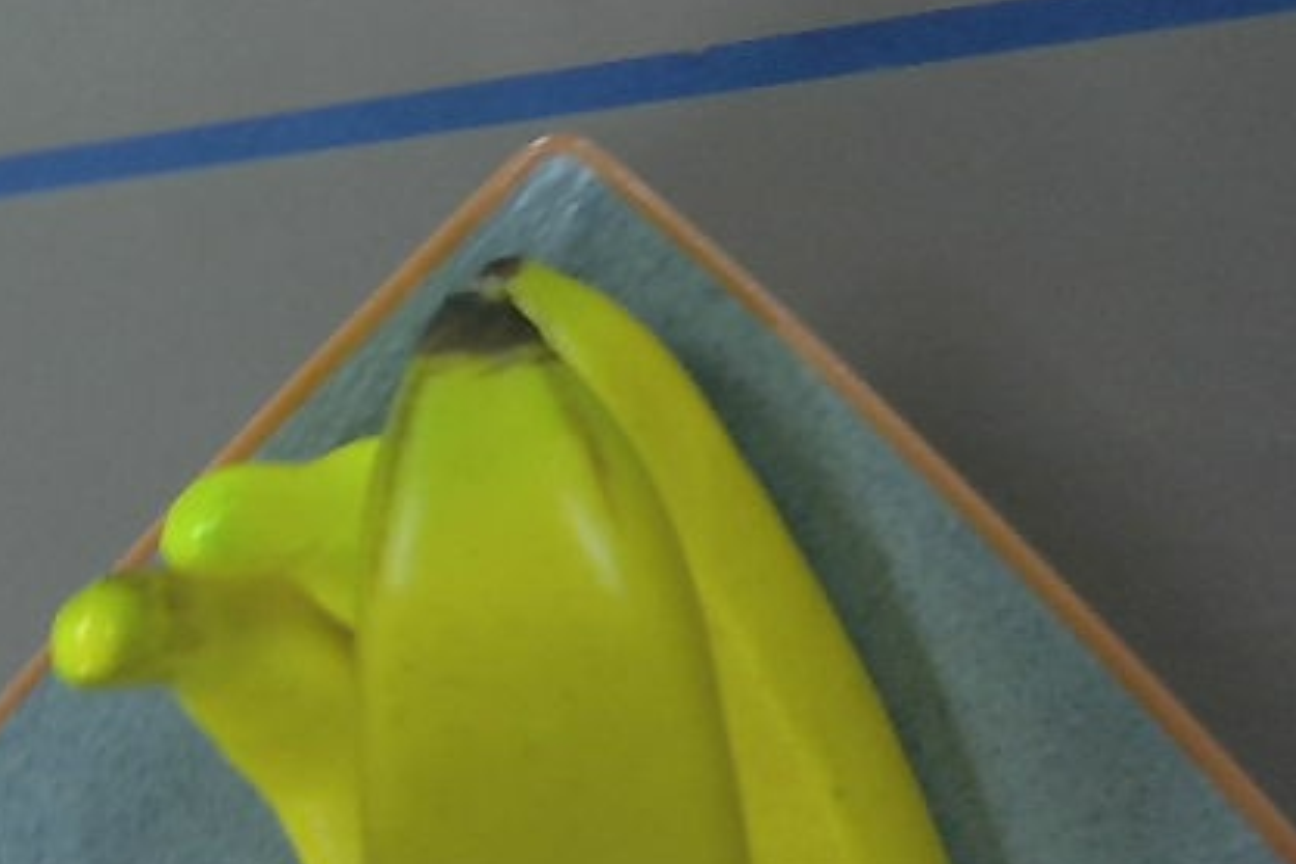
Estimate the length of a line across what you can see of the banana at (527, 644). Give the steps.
Physical size ≈ 3.3 cm
Edge pixels: (359, 661), (702, 628)
Size in pixels = √((702 − 359)² + (661 − 628)²) = 345 px
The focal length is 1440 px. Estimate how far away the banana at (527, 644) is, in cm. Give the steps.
Depth = focal length × physical size / size in pixels = 1440 × 3.3 / 345 = 13.8 cm
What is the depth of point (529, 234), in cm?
25.2
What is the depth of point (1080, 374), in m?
0.28
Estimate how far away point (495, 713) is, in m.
0.13
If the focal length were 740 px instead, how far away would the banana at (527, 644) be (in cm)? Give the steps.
Depth = focal length × physical size / size in pixels = 740 × 3.3 / 345 = 7.1 cm
